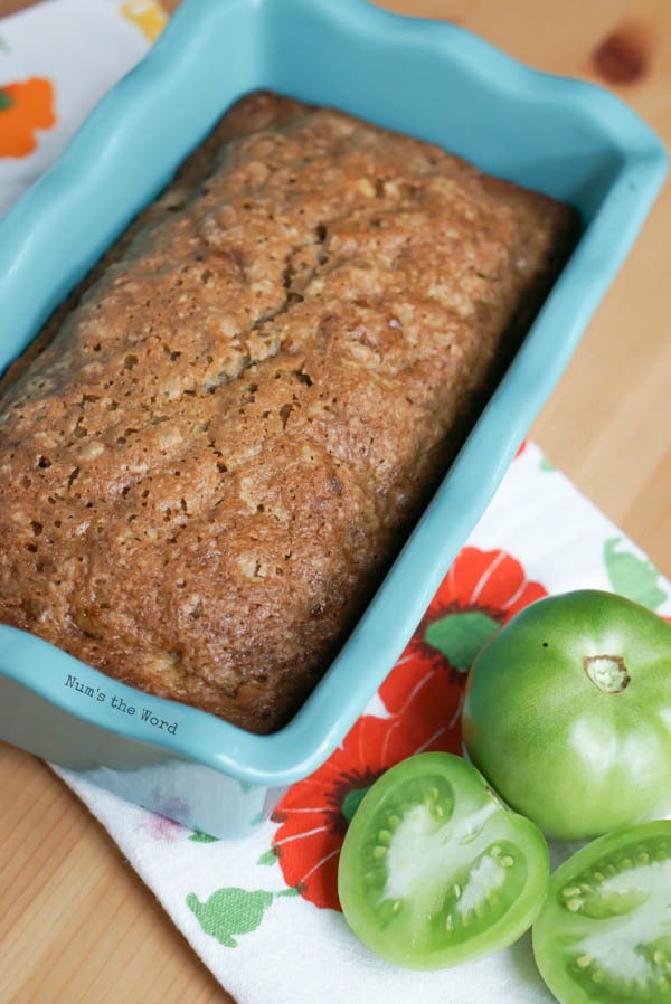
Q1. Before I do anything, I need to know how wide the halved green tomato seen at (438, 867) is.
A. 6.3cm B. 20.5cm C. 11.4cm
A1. A

